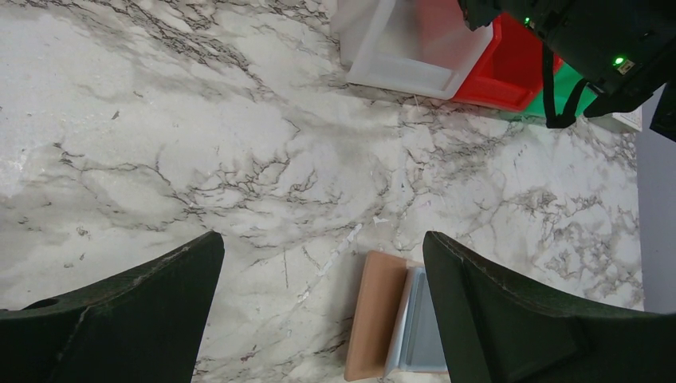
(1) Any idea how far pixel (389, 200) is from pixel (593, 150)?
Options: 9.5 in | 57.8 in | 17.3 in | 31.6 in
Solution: 17.3 in
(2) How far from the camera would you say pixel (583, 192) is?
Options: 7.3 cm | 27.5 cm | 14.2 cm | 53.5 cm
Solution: 53.5 cm
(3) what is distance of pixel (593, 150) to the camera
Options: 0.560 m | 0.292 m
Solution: 0.560 m
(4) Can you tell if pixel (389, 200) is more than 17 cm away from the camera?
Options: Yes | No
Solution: Yes
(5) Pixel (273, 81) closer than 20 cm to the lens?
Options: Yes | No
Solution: No
